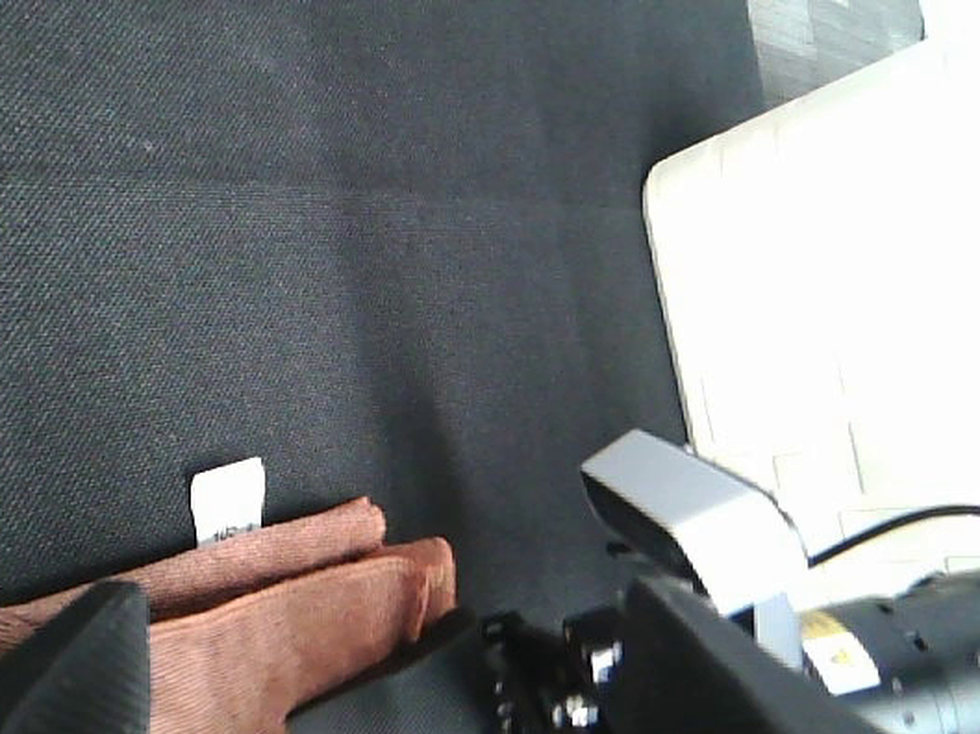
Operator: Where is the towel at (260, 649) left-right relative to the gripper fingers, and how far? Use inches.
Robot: 1.5 in to the left.
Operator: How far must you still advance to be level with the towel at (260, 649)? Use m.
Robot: ~0.151 m.
